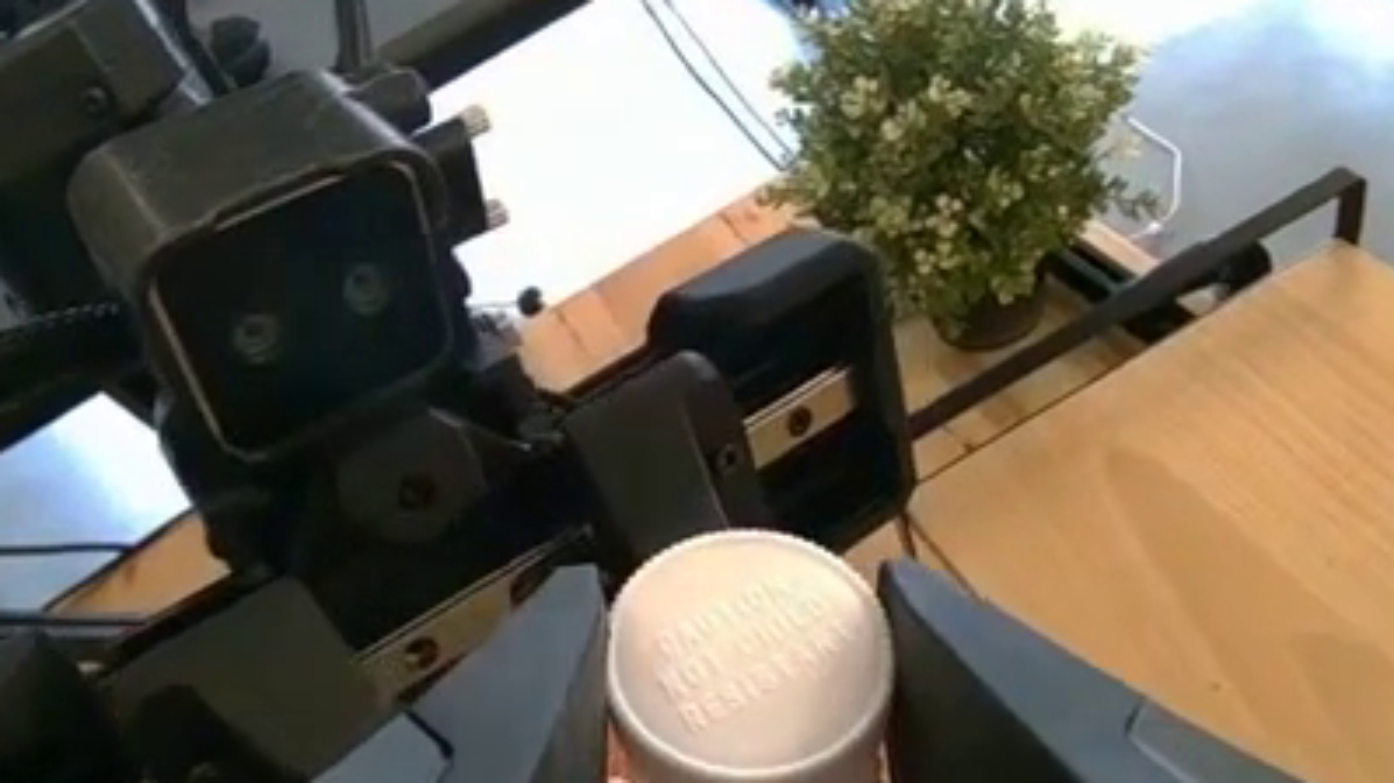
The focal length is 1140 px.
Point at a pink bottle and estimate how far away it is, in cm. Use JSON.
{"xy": [749, 662], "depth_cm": 9.6}
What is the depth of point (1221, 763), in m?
0.067
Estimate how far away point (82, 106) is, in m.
0.176
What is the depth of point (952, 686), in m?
0.082
